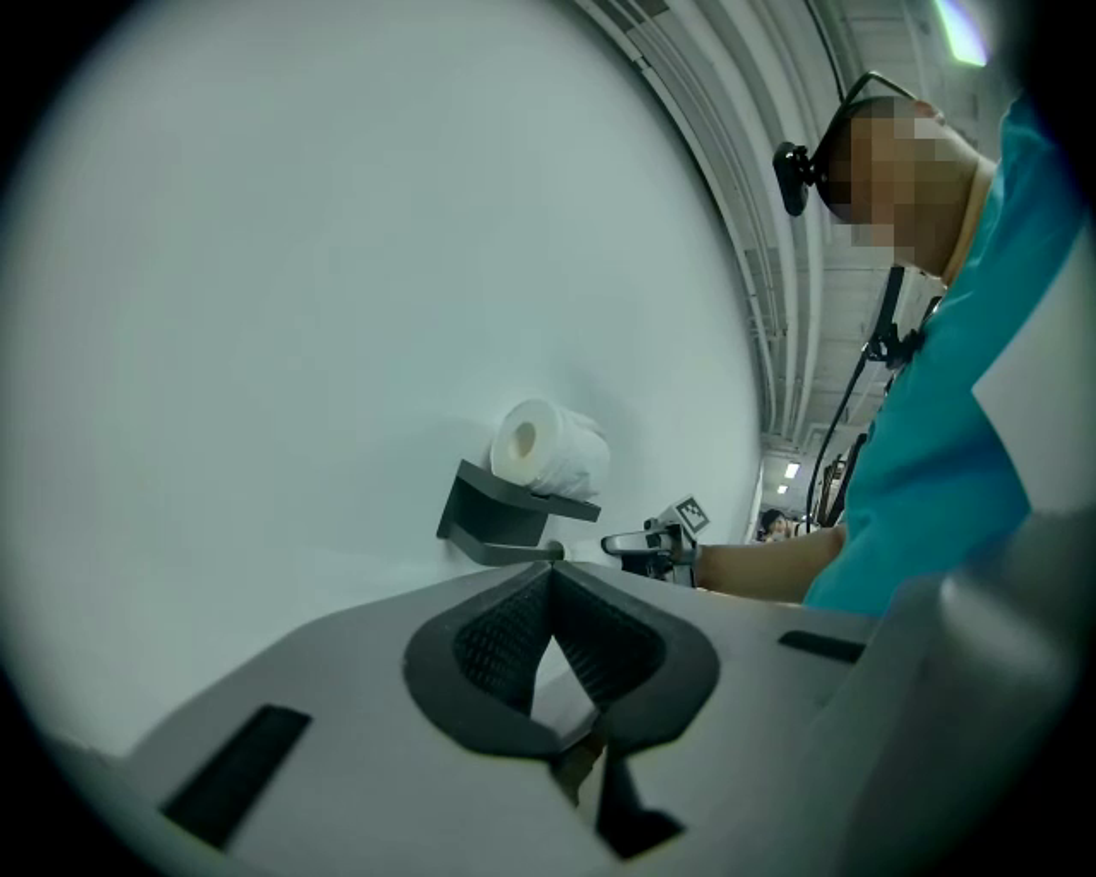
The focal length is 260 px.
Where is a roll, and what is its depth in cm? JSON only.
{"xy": [543, 451], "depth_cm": 24.5}
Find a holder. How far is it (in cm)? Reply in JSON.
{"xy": [497, 513], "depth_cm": 33.0}
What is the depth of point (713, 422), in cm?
100.6
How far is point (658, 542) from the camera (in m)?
0.348
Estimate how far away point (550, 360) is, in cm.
36.4
